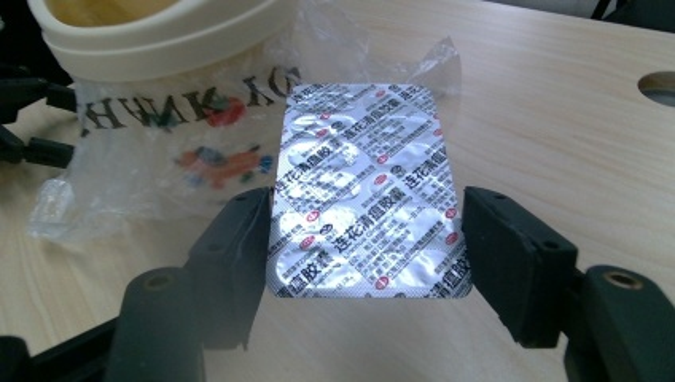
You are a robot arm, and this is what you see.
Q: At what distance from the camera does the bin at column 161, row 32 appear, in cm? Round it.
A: 15
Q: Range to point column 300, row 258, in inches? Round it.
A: 3
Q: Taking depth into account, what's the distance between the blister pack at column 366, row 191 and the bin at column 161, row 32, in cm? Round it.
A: 12
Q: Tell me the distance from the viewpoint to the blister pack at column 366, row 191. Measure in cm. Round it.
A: 9
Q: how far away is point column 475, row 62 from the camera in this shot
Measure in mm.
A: 332
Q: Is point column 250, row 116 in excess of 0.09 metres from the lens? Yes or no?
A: yes
